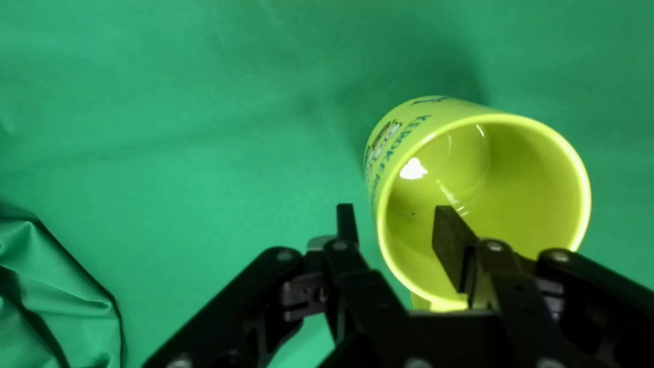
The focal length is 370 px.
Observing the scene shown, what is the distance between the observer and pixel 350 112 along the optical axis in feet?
0.77

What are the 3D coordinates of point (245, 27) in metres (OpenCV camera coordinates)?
(-0.049, -0.092, 0.219)

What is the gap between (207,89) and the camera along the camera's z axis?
0.23m

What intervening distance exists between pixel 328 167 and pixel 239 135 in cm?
6.0

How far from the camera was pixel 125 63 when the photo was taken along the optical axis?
226 mm

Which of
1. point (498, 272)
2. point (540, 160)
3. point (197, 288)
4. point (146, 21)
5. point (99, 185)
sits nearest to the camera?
point (498, 272)

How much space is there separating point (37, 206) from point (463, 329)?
0.29 meters

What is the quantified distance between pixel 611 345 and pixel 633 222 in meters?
0.20

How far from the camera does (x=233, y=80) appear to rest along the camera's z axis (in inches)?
8.98

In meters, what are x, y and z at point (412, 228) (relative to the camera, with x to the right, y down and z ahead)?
(0.052, 0.027, 0.235)

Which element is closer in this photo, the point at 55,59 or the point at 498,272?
the point at 498,272

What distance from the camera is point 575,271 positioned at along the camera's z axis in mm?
111

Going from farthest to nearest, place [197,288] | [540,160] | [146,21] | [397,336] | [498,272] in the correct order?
1. [197,288]
2. [146,21]
3. [540,160]
4. [498,272]
5. [397,336]

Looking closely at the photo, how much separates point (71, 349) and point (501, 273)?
32.8 centimetres

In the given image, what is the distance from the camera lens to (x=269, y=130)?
0.24 m

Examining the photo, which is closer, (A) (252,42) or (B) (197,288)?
(A) (252,42)

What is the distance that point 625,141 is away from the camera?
236 mm

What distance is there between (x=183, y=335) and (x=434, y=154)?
190 millimetres

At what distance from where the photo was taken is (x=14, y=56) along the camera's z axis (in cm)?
22.6

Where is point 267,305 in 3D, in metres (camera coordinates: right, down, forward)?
(-0.016, 0.032, 0.099)

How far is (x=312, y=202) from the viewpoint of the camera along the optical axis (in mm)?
252

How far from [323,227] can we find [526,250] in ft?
0.41

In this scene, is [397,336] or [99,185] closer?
[397,336]
